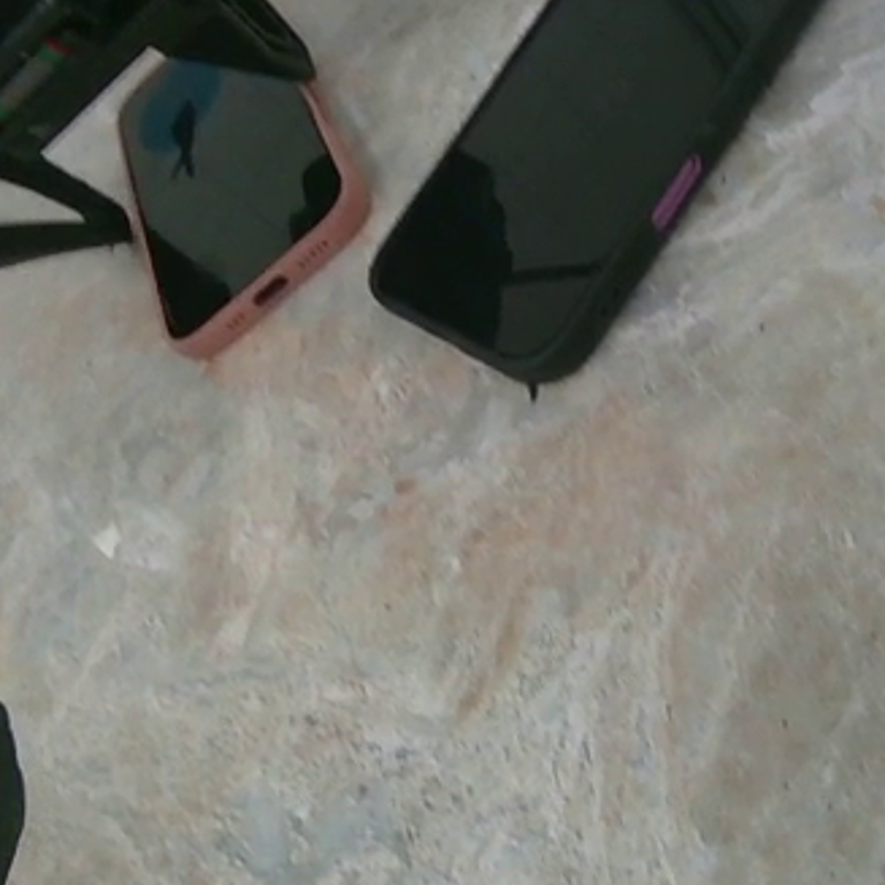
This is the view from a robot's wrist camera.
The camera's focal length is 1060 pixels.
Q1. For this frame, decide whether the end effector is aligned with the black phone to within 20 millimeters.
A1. no

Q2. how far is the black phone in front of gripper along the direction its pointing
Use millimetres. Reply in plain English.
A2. Still 177 millimeters.

